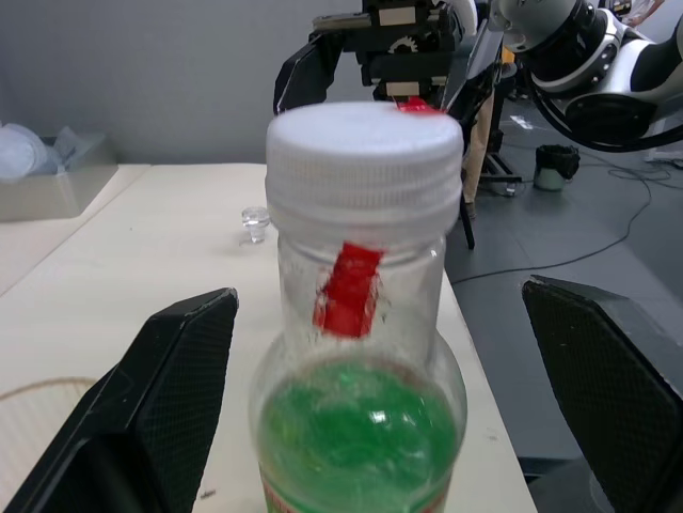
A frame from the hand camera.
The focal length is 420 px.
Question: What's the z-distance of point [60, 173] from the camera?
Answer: 18 in

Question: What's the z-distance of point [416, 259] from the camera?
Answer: 3 in

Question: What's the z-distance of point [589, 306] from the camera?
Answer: 3 in

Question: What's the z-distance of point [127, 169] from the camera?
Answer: 25 in

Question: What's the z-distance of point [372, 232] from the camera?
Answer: 3 in

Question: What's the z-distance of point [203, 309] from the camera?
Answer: 3 in

